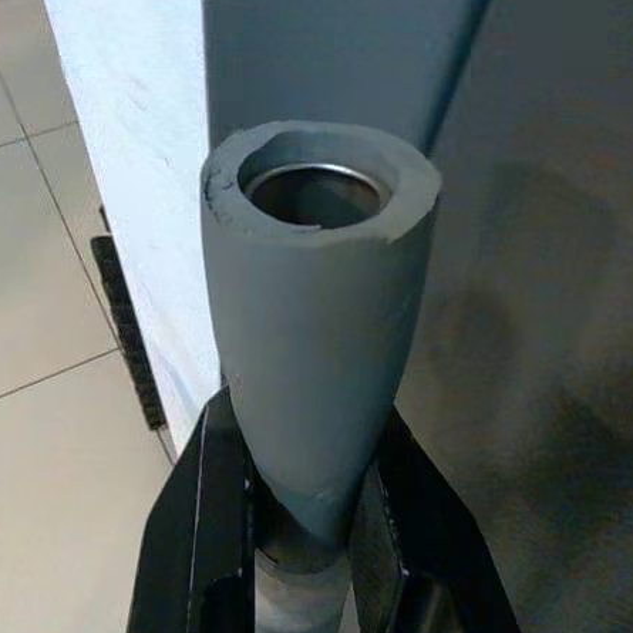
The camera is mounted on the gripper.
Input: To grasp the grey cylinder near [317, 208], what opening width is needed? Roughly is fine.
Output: 2 cm.
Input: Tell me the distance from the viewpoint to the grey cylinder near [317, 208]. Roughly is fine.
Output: 7 cm.
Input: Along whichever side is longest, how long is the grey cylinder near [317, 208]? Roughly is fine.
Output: 5 cm.
